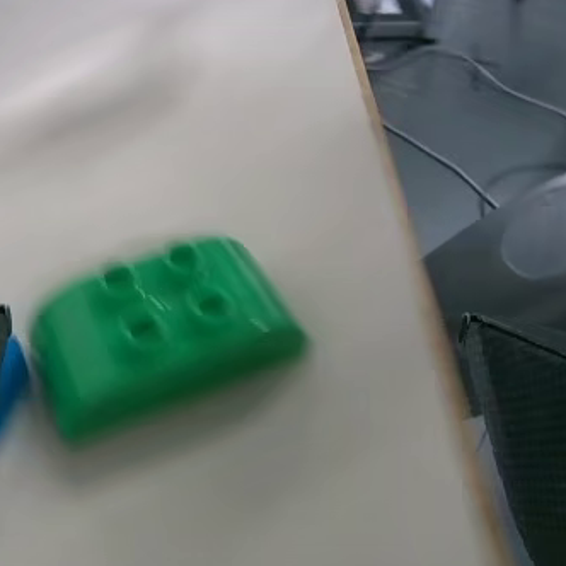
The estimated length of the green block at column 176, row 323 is 0.057 metres.
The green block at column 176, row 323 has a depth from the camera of 0.151 metres.
